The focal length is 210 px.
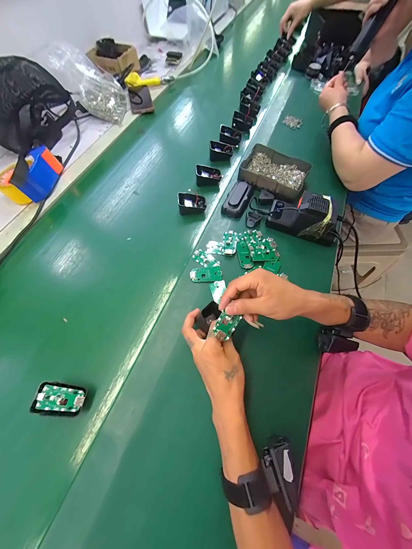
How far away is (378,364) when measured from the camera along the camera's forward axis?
444mm

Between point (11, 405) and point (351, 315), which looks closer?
point (351, 315)

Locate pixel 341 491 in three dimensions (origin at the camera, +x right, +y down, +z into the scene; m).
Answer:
(0.207, 0.332, 0.316)

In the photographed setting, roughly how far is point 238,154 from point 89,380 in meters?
0.768

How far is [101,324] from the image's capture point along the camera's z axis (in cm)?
64.7

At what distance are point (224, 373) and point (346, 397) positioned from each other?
269 mm

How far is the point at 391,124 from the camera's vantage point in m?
0.443

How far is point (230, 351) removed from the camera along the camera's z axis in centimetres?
31.3

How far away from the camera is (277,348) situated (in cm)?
41.8

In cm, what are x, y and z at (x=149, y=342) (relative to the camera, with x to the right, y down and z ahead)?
(-10.0, 12.1, 36.5)

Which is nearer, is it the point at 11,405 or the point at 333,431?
the point at 333,431

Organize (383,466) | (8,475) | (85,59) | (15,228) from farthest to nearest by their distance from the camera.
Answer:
(85,59), (15,228), (8,475), (383,466)

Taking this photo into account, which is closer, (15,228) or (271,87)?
(15,228)

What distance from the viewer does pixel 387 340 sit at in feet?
1.104

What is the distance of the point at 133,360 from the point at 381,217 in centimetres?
79.6

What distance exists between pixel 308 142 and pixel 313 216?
0.431 metres

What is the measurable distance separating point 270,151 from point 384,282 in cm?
112.6

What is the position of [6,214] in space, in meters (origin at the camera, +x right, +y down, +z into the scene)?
(-0.505, -0.151, 0.522)

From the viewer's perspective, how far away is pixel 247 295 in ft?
1.108

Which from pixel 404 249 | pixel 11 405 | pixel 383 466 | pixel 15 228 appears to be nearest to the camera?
pixel 383 466

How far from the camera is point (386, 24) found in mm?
533

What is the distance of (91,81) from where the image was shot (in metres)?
0.661

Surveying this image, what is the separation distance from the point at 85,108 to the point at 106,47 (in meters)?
0.319
